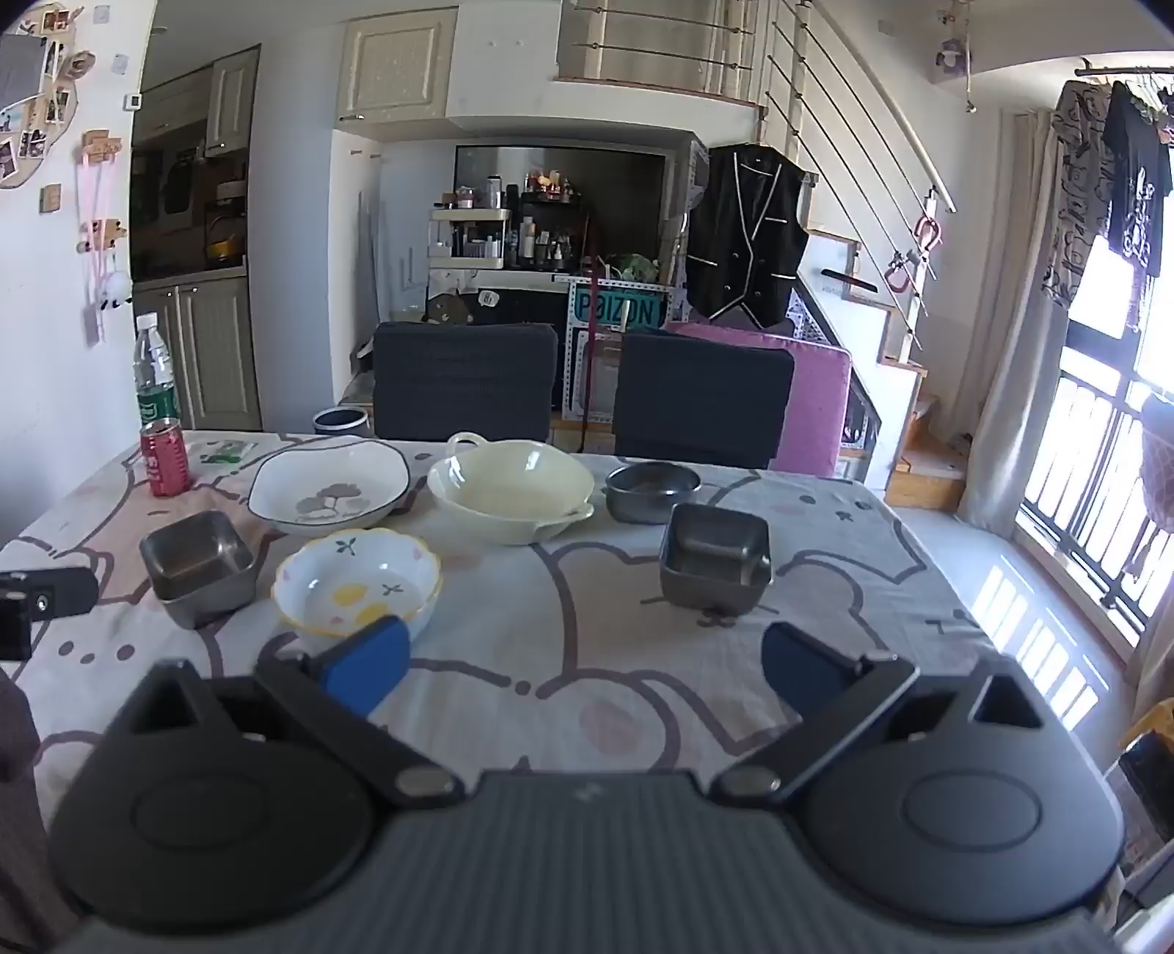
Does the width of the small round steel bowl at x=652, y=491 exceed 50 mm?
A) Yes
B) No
A) Yes
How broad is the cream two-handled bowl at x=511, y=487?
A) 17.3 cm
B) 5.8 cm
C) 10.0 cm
A) 17.3 cm
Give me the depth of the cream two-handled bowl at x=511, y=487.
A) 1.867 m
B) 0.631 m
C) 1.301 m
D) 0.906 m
B) 0.631 m
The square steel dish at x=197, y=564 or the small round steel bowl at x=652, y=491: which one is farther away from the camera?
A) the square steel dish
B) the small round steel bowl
B) the small round steel bowl
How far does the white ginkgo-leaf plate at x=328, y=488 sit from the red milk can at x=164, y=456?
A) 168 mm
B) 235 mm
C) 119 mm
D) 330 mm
B) 235 mm
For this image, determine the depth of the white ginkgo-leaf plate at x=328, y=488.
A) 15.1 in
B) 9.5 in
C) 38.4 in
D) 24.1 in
D) 24.1 in
